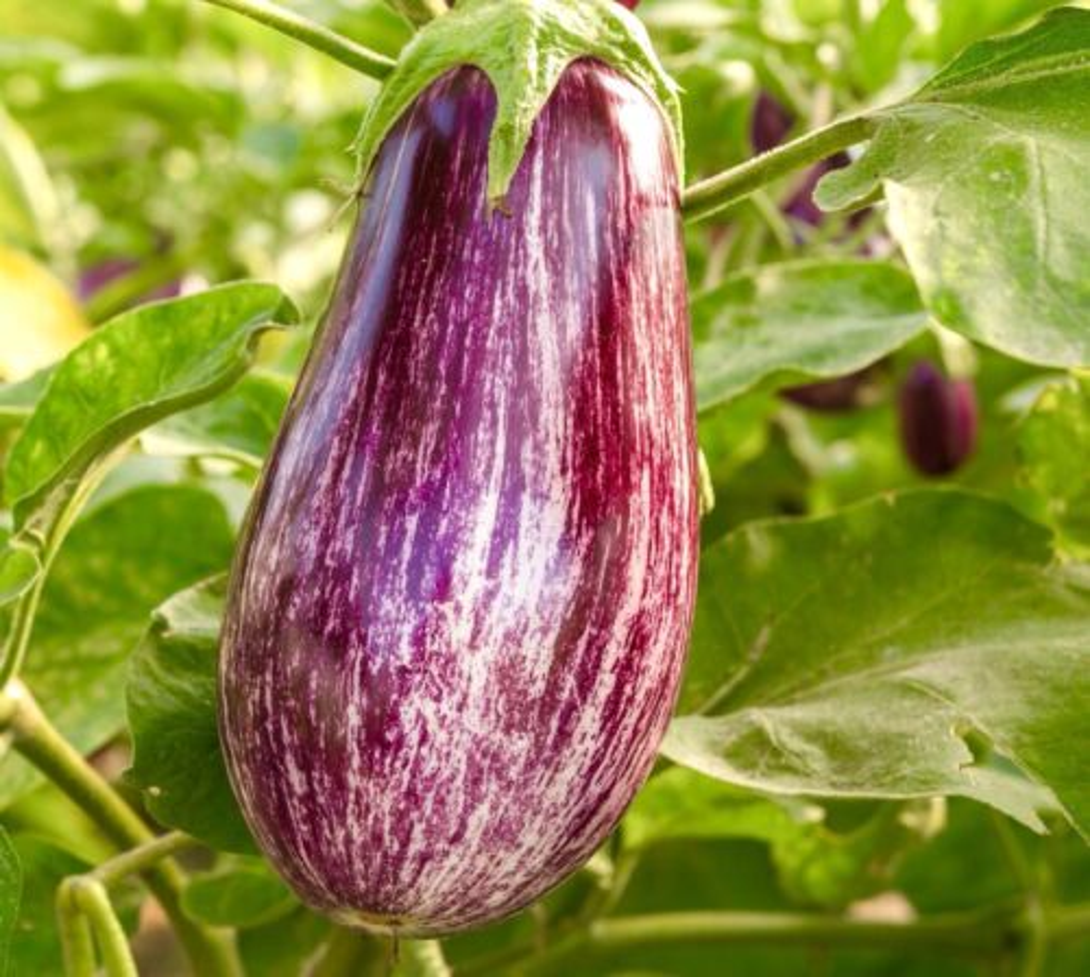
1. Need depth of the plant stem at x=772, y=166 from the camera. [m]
approximately 0.56 m
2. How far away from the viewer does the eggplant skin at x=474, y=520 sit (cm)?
approximately 52 cm
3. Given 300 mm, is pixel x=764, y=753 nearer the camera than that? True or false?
false
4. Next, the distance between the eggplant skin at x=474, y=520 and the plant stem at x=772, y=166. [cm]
approximately 10 cm
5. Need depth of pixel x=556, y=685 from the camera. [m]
approximately 0.52 m
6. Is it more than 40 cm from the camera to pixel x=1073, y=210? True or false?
true
